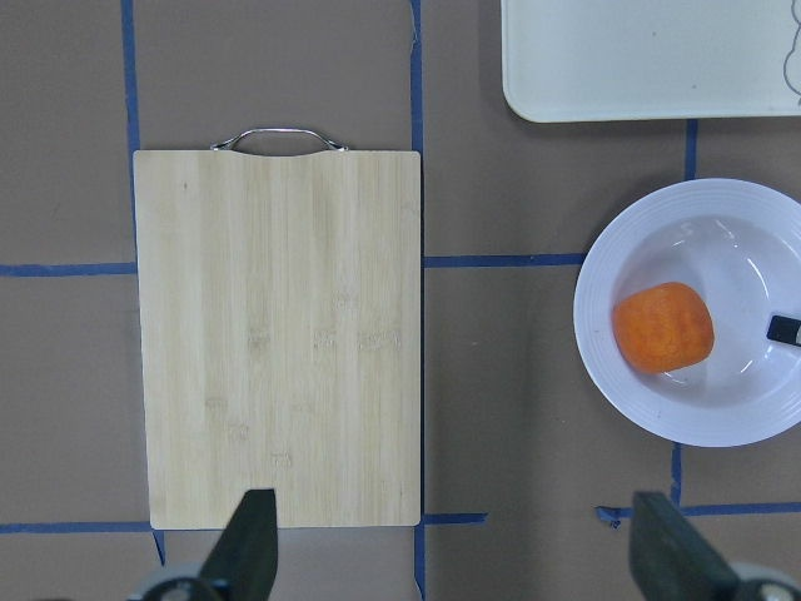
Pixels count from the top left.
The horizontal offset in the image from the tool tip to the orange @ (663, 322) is 8 inches to the right.
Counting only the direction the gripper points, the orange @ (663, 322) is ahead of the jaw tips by 13 inches.
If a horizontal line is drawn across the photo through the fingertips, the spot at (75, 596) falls below it.
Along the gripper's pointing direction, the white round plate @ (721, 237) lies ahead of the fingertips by 14 inches.
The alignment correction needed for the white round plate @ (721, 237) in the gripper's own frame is 10 inches to the right and 3 inches up.
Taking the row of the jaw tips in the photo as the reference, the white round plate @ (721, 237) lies above it.
